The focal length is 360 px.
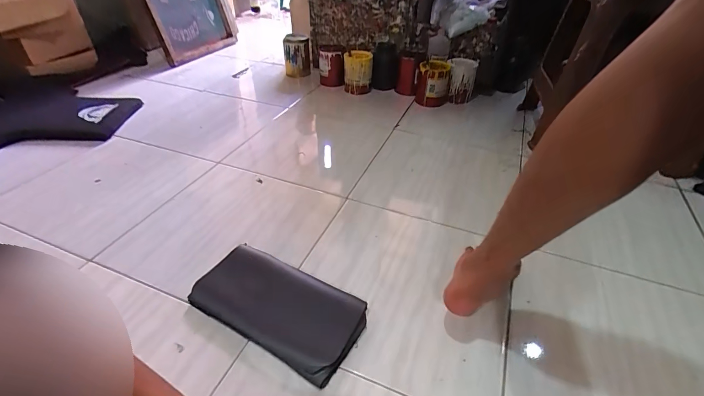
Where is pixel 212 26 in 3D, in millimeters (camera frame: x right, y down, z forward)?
(-873, -1074, 2239)

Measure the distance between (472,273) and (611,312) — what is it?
357 millimetres

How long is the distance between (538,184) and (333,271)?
42.0cm

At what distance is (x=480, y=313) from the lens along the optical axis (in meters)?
0.635

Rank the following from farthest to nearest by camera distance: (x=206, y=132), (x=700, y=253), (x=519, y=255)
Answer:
1. (x=206, y=132)
2. (x=700, y=253)
3. (x=519, y=255)

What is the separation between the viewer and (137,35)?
5.936 feet

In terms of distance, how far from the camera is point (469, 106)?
136.0 cm

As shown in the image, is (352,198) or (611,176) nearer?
(611,176)

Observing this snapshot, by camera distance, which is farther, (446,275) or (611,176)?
(446,275)

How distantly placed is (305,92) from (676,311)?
140.9cm

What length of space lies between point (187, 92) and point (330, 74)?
618 millimetres

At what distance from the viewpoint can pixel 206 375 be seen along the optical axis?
55.6cm

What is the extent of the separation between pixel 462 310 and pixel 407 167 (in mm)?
489

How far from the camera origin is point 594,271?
2.372ft

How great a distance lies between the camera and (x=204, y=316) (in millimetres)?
634

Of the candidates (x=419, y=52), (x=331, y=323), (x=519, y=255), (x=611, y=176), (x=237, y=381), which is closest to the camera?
(x=611, y=176)

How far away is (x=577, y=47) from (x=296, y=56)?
110.8cm

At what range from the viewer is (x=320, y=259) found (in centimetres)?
73.4

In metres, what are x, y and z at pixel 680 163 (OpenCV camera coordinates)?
(0.893, -0.094, 0.970)

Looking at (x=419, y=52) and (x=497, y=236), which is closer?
(x=497, y=236)

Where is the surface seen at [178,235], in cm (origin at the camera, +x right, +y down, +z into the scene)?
(-38.8, 8.3, 79.8)

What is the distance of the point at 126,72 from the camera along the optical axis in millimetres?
1744

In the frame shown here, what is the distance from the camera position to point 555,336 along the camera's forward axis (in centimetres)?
61.1
